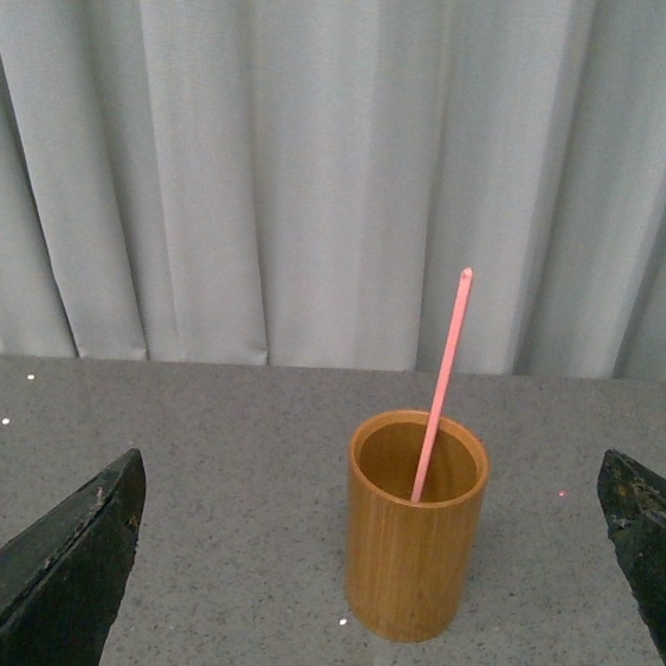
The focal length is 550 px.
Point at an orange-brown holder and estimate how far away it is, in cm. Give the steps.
Position in the image: (415, 541)
Endpoints: (348, 524), (476, 527)
Size in pixels = √((476 - 348)² + (527 - 524)²) = 128 px
Physical size ≈ 7.5 cm
Distance from the camera = focal length × physical size / size in pixels = 550 × 7.5 / 128 = 32.2 cm
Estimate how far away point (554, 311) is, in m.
0.64
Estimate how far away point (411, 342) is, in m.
0.62
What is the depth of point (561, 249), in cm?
60.7
